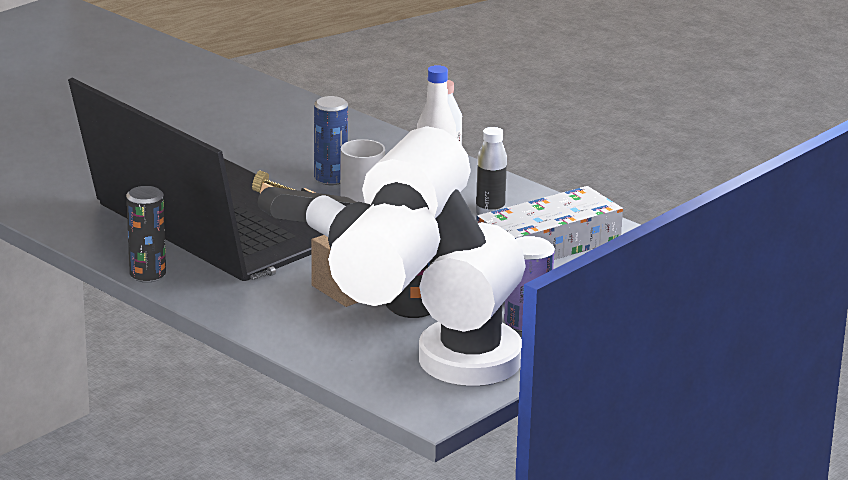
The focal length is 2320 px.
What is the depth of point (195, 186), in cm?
334.0
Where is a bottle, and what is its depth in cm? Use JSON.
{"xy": [491, 172], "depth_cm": 354.3}
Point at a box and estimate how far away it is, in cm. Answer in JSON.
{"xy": [562, 220], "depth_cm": 345.0}
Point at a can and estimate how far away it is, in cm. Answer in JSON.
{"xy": [329, 138], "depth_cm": 363.1}
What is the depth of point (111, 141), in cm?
346.3
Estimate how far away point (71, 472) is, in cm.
463.2
